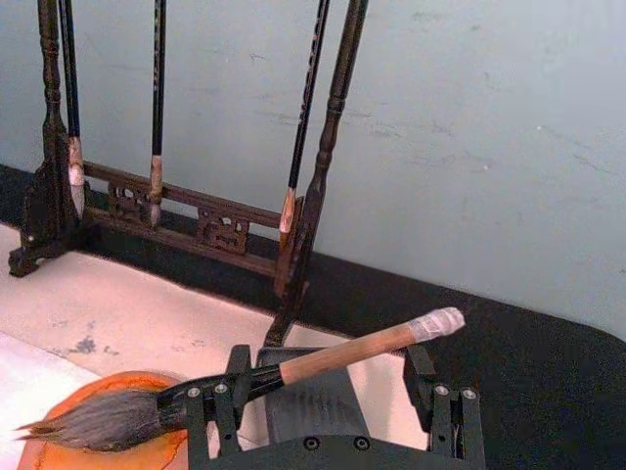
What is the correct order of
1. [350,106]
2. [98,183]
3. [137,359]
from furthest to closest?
1. [98,183]
2. [350,106]
3. [137,359]

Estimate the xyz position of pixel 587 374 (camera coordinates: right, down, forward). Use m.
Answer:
(0.273, 0.138, 0.377)

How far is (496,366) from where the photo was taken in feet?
1.198

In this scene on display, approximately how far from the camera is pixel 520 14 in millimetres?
364

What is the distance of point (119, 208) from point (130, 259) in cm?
7.1

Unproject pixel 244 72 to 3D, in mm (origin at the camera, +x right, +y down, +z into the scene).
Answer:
(-78, -191, 451)

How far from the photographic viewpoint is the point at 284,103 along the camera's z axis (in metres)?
0.453

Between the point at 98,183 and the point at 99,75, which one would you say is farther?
the point at 98,183

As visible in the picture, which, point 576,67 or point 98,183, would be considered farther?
point 98,183

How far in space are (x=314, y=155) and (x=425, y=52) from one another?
164 mm

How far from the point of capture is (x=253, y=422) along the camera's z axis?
0.878 feet

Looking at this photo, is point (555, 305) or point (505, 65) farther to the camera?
point (555, 305)

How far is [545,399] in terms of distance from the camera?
1.109ft

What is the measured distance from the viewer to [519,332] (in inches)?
16.50

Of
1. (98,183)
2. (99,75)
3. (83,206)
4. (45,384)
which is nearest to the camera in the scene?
(45,384)

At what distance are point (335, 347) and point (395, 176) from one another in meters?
0.273

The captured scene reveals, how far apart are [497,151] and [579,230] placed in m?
0.130

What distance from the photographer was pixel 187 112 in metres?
0.488

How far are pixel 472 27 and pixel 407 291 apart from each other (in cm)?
28.8

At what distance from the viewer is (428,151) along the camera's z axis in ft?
1.423

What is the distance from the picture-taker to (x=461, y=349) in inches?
14.95

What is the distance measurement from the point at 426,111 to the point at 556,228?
0.198m

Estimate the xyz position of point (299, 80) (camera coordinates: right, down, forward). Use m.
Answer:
(-0.012, -0.176, 0.439)
